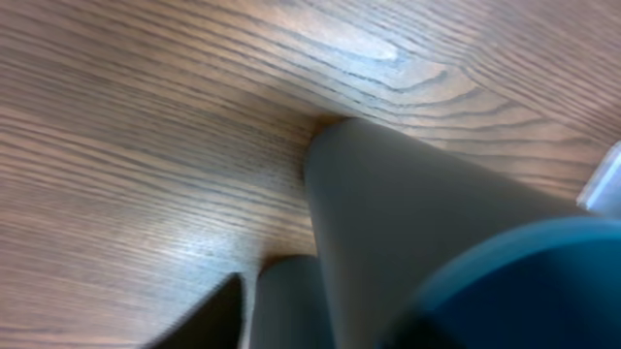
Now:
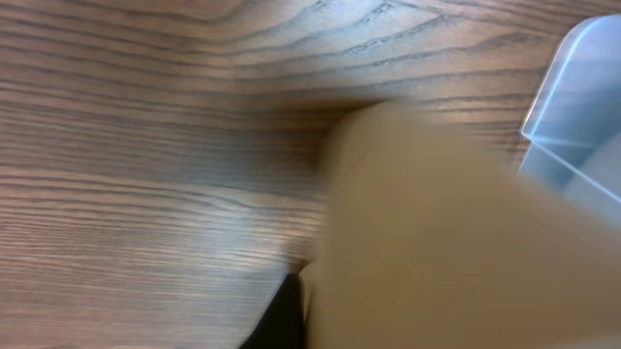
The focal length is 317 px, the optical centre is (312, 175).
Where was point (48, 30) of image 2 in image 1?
[282, 72]
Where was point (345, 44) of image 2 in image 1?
[479, 124]
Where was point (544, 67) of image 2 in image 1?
[597, 164]
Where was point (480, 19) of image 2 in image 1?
[566, 125]
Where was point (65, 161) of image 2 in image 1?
[242, 171]
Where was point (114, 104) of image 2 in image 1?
[303, 133]
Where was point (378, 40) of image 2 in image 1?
[500, 125]
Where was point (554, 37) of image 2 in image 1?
[606, 145]
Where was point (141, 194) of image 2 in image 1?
[289, 209]
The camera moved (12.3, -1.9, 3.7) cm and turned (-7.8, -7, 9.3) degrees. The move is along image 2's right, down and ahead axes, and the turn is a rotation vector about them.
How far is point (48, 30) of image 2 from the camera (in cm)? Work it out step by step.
In image 1: (282, 72)
Lens distortion: small
Without the rotation = (282, 72) rotated by (7.8, 7, -9.3) degrees = (300, 26)
Parallax in x = 300 − 48 = 252 px
Pixels from centre = 300 − 312 = -12 px
Depth = (focal length × move right − pixels from centre × move ahead) / parallax = (317 × 12.3 − (-12) × 3.7) / 252 = (3899.1 − (-44.4)) / 252 = 3943.5 / 252 = 15.6 cm
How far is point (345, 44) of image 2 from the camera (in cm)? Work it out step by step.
In image 1: (479, 124)
Lens distortion: small
Without the rotation = (479, 124) rotated by (7.8, 7, -9.3) degrees = (524, 39)
Parallax in x = 524 − 345 = 179 px
Pixels from centre = 524 − 312 = 212 px
Depth = (focal length × move right − pixels from centre × move ahead) / parallax = (317 × 12.3 − 212 × 3.7) / 179 = (3899.1 − 784.4) / 179 = 3114.7 / 179 = 17.4 cm
